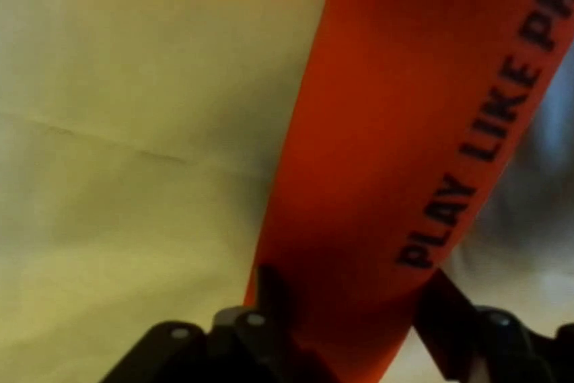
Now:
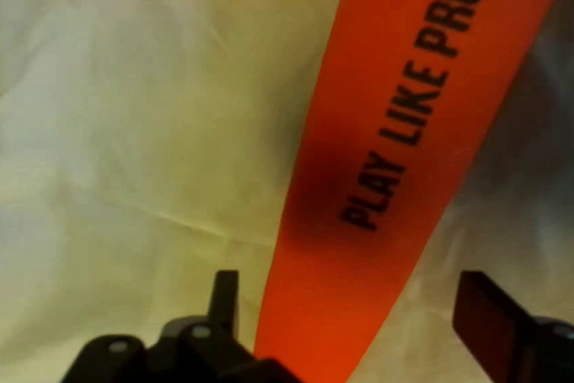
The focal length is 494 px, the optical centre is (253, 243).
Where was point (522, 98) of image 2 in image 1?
out of view
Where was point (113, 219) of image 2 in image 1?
out of view
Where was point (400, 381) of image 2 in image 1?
hidden
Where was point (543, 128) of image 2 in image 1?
out of view
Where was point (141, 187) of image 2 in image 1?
[9, 87]
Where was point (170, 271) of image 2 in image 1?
[54, 190]
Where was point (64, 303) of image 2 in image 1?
out of view
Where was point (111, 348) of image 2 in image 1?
on the gripper
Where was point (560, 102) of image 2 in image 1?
out of view
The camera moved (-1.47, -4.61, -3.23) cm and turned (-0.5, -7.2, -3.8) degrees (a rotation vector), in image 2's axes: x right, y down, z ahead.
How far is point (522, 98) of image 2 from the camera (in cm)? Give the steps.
Match in image 1: out of view, so can't triangulate
Depth by eye ≈ 19.3 cm
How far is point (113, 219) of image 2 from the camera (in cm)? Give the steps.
Match in image 1: out of view, so can't triangulate
Depth by eye ≈ 26.5 cm
